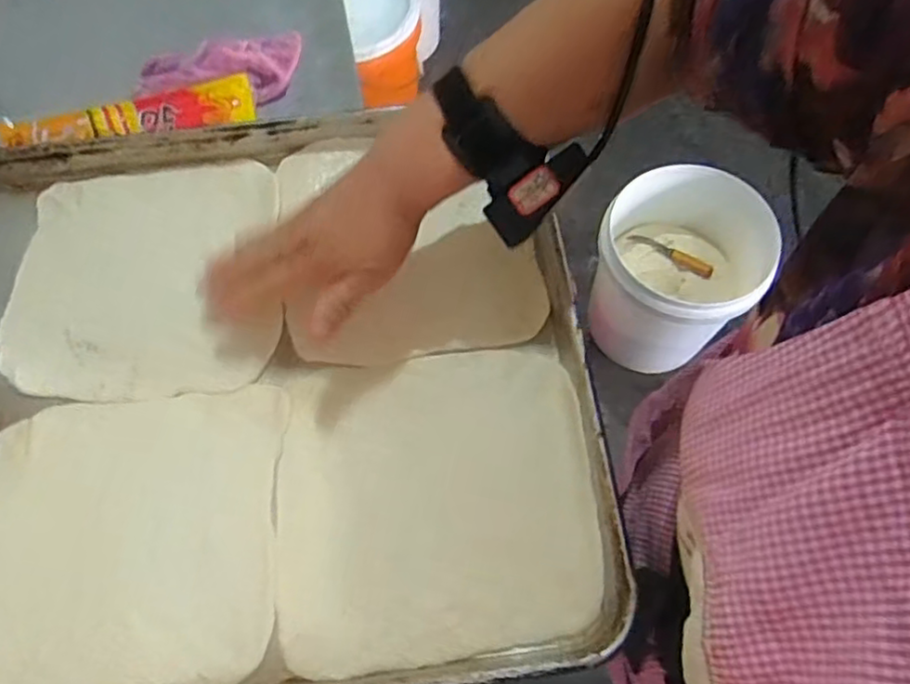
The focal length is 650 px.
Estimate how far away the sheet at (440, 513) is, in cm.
41.3
